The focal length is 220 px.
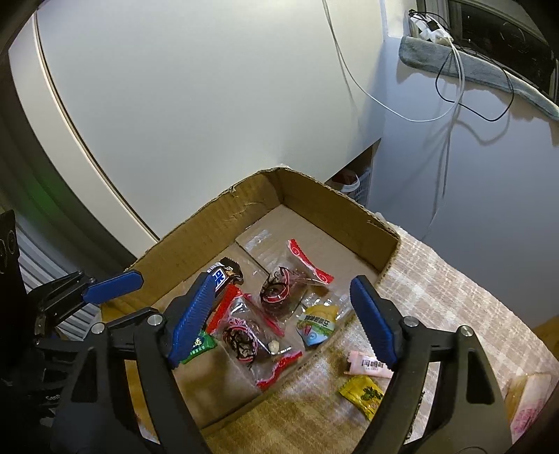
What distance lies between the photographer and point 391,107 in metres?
0.478

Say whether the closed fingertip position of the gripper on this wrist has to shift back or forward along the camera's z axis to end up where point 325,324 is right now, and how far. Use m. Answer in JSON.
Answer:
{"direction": "forward", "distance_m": 0.025}

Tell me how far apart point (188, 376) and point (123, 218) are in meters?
0.195

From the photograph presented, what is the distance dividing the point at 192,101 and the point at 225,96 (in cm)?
4.4

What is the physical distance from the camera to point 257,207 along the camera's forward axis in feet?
0.852

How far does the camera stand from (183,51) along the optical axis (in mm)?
164

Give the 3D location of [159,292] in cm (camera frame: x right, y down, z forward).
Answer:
(-14.1, 8.3, 21.3)

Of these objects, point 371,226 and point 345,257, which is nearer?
point 371,226

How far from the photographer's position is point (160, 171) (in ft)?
0.754

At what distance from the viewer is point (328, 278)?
20.2 cm

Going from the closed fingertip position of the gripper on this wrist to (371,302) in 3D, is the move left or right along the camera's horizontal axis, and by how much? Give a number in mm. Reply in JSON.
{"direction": "right", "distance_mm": 40}

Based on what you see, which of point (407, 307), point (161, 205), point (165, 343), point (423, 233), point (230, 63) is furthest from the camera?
point (423, 233)

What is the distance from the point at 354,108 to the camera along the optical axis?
41.5 cm

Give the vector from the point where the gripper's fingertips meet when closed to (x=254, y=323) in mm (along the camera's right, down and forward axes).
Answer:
(-22, 46, 31)

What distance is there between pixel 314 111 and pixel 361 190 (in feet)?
1.394

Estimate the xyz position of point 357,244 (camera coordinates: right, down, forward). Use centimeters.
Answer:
(7.7, 2.3, 20.5)

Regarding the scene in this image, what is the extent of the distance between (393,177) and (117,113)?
0.719 meters

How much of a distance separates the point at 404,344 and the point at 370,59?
1.736ft

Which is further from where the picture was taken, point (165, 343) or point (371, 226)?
point (371, 226)

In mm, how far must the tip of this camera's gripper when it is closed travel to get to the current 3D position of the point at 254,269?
103

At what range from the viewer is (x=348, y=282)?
198mm

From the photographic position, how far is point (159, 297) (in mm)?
215

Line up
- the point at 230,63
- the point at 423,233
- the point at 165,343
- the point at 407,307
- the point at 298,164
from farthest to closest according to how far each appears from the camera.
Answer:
the point at 423,233
the point at 298,164
the point at 230,63
the point at 407,307
the point at 165,343

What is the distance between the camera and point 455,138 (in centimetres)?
37.3

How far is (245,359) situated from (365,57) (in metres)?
0.550

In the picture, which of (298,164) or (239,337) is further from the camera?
(298,164)

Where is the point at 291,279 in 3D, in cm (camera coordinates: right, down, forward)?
(0.9, 4.7, 17.3)
